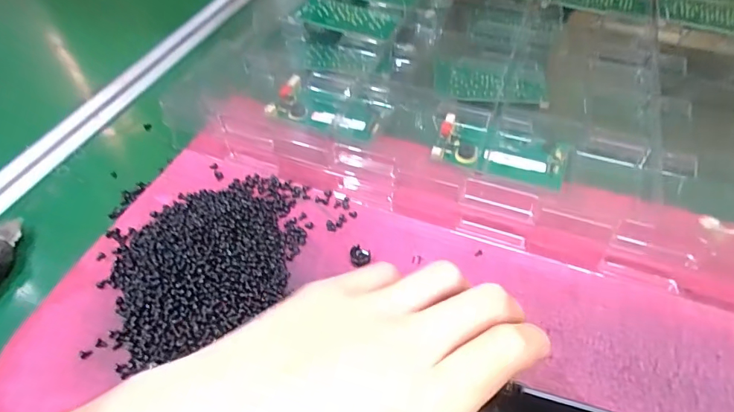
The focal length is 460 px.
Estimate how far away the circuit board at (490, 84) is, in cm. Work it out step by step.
Edges: (433, 77), (546, 86)
Physical span ~ 10.7 cm
Apparent span = sqrt((546 - 433)**2 + (86 - 77)**2) = 113 px
Depth = focal length * physical span / apparent span = 460 * 10.7 / 113 = 43.6 cm
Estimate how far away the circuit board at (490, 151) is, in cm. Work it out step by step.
Edges: (439, 134), (563, 175)
Physical span ~ 10.7 cm
Apparent span = sqrt((563 - 439)**2 + (175 - 134)**2) = 131 px
Depth = focal length * physical span / apparent span = 460 * 10.7 / 131 = 37.6 cm
